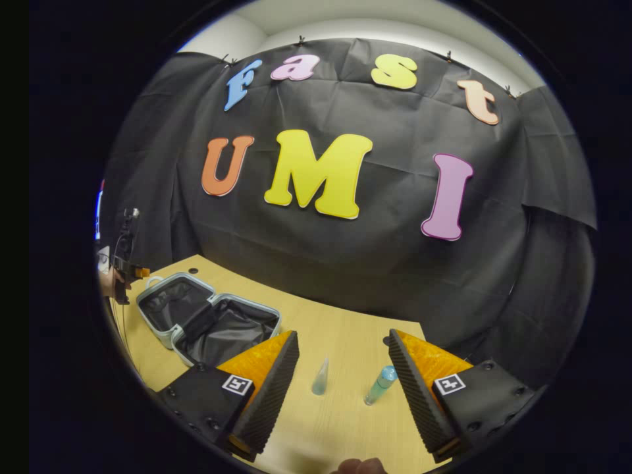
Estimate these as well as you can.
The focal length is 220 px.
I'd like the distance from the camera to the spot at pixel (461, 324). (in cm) 65.8
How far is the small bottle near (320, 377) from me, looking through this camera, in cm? 34.8
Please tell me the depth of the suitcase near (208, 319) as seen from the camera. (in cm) 52.9
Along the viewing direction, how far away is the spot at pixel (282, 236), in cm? 78.9
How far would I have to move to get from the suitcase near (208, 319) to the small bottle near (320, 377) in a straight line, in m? 0.388
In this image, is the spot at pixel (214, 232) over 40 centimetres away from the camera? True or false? true
